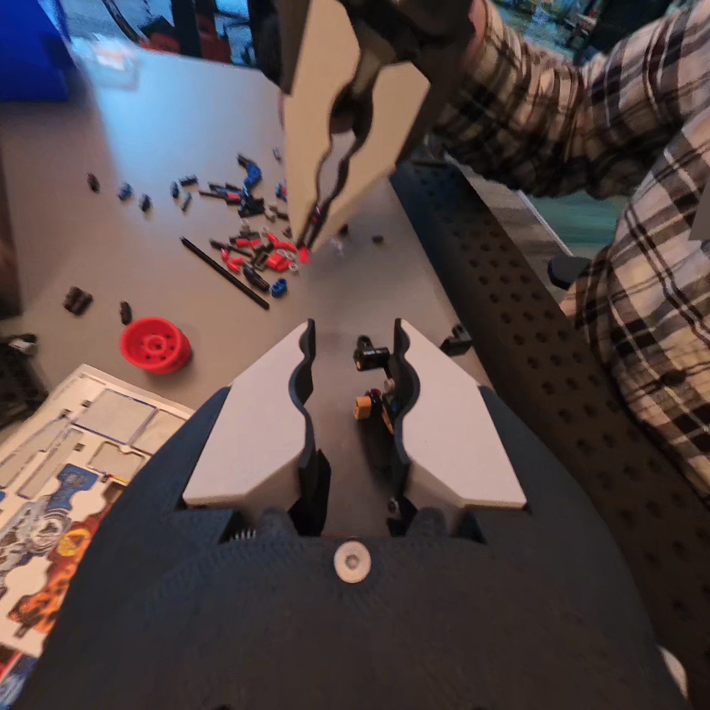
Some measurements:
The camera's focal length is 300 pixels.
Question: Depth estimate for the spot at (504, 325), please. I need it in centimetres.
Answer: 24.5 cm

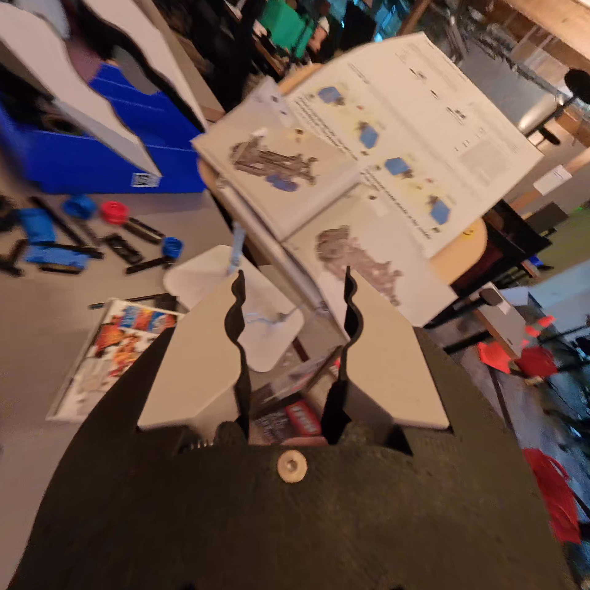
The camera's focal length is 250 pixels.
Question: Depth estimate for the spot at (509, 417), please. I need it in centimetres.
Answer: 231.3 cm

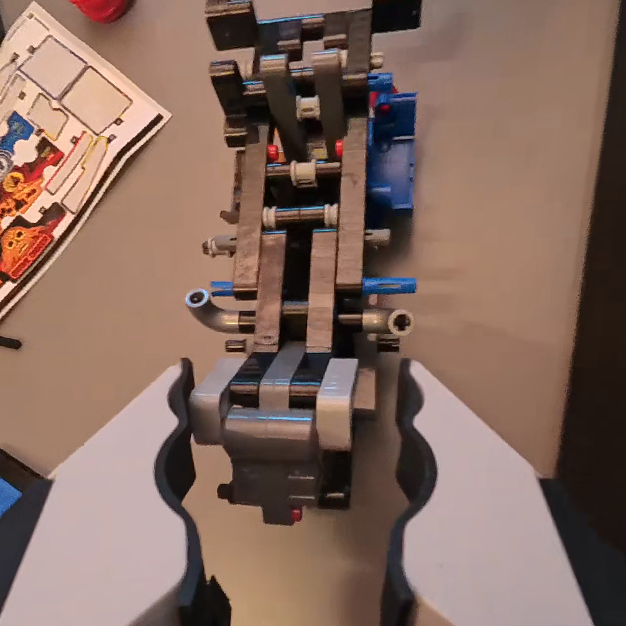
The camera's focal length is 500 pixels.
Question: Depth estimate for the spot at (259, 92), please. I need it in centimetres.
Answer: 17.5 cm

